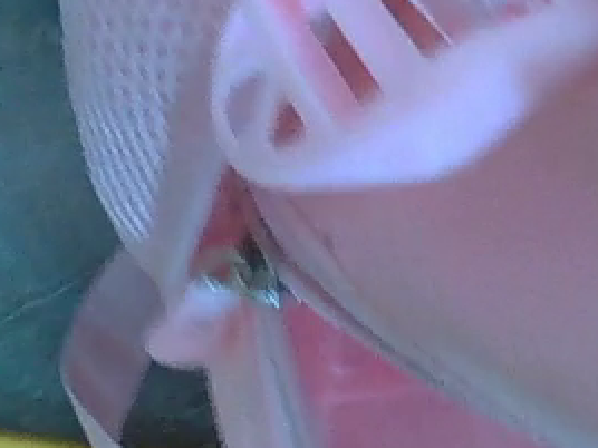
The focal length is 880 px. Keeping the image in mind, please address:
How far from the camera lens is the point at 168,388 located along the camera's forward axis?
9.91 inches

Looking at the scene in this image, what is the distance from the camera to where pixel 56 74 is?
0.244m

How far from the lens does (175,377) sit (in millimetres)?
248

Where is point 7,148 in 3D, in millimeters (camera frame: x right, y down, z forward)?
(-78, -20, 238)

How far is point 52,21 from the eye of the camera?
24.4 centimetres

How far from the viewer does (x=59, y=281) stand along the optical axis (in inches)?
9.57

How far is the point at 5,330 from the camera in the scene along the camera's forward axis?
23.6 centimetres

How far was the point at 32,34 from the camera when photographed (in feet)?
0.791

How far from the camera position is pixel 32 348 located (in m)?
0.239

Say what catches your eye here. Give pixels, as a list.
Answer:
- metal zip slider [257,279]
- pink plastic buckle [398,18]
